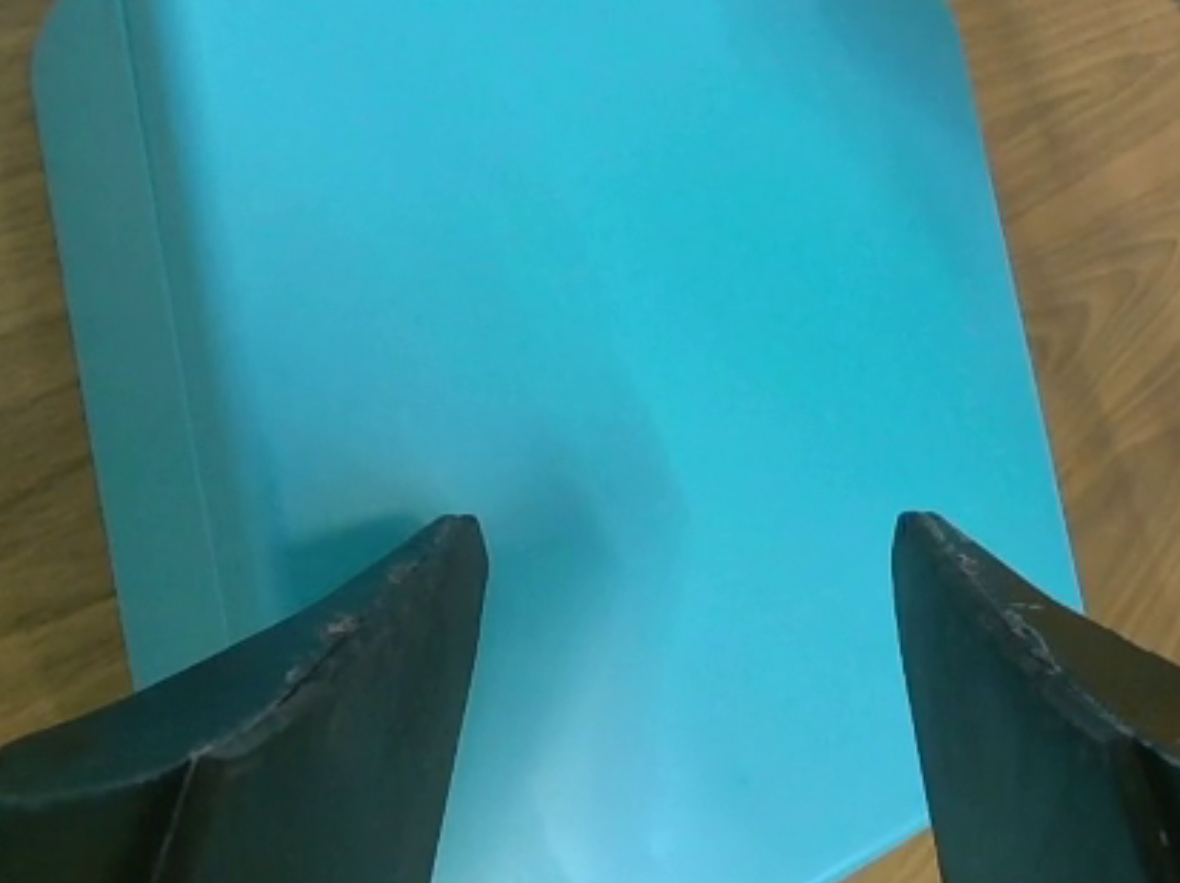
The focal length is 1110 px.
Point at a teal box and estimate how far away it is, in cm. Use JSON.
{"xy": [535, 192], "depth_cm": 17.1}
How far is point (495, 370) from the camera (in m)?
0.16
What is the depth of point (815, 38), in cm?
22.2
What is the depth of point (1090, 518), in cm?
39.0
